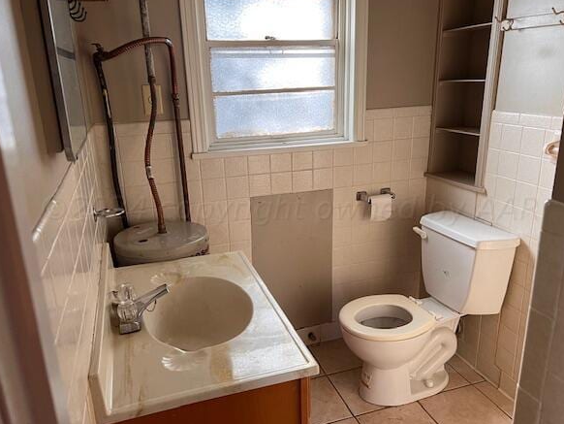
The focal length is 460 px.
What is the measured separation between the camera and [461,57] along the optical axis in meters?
2.48

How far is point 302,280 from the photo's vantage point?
2.57m

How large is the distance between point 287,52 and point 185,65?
1.77 feet

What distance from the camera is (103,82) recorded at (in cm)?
192

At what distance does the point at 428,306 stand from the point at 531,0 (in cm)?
147

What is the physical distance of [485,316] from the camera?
2365mm

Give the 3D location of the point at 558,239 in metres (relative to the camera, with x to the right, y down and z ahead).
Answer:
(0.41, 0.04, 0.68)

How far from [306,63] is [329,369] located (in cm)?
162

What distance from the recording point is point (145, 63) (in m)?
2.02

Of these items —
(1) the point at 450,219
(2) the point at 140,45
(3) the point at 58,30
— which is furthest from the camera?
(1) the point at 450,219

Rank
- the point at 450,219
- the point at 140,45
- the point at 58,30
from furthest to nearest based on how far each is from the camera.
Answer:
the point at 450,219, the point at 140,45, the point at 58,30

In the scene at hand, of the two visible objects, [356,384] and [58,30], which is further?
[356,384]

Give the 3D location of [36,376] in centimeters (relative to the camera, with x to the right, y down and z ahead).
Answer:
(-23, 15, 43)

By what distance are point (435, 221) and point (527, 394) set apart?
1.63m

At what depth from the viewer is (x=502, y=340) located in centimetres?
227

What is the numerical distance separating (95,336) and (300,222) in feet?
4.87

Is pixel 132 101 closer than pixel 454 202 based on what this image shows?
Yes

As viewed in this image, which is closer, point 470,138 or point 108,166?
point 108,166

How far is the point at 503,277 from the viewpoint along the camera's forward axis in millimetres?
2137

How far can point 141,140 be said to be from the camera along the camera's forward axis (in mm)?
2106

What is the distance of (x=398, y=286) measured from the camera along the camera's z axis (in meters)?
2.79

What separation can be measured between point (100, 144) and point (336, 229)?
1271 millimetres

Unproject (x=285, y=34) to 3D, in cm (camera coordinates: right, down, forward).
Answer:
(2, -88, 229)
